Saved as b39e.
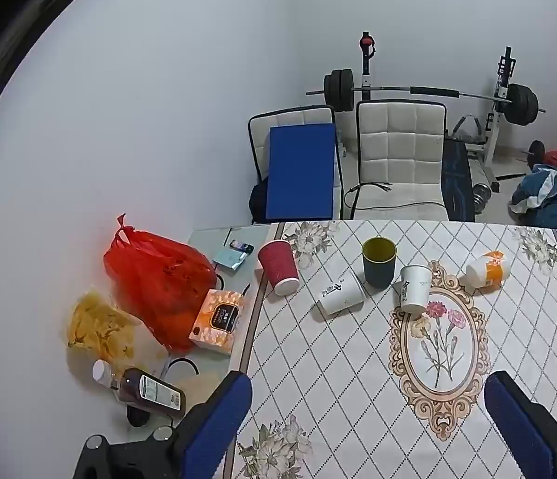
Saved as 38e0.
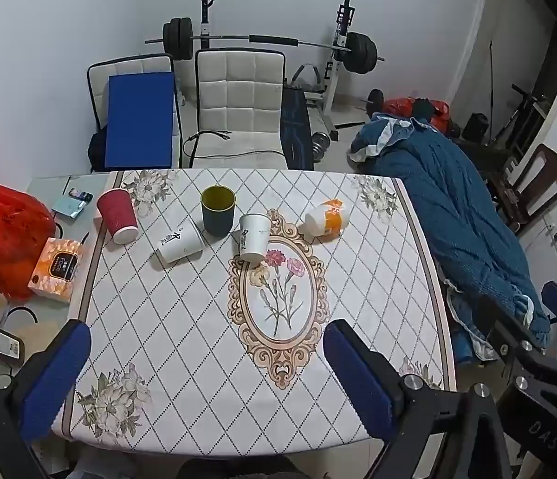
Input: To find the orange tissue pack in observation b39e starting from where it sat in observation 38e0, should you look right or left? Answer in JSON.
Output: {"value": "right"}
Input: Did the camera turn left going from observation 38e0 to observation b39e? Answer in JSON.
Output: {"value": "yes"}
